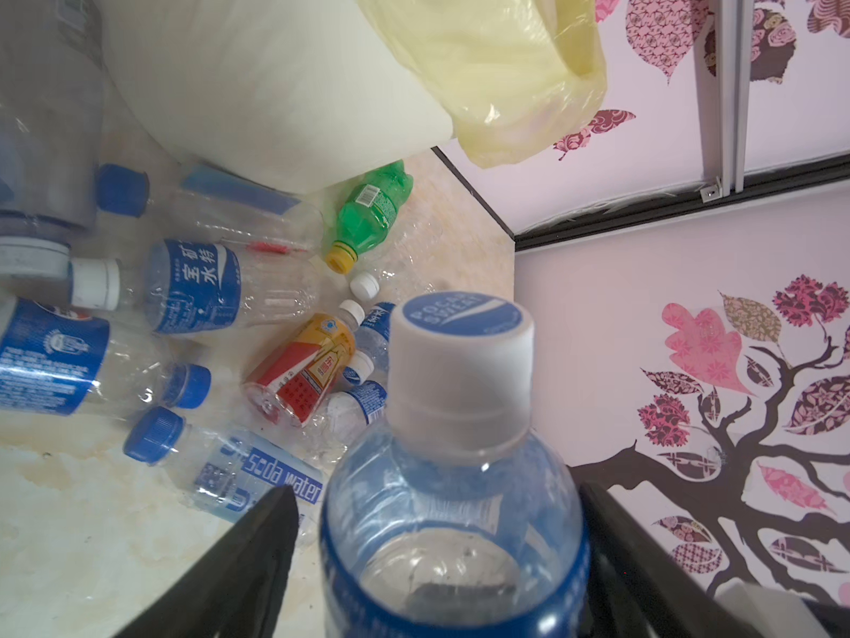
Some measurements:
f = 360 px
**Starting from the centre of the picture, which direction leads away from the plastic bottles at (191, 287), left or right? Answer in JSON.**
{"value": "right"}

**Is the claim 'the plastic bottles at (191, 287) is not on the right side of the photo' correct? Answer in JSON.**
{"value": "yes"}

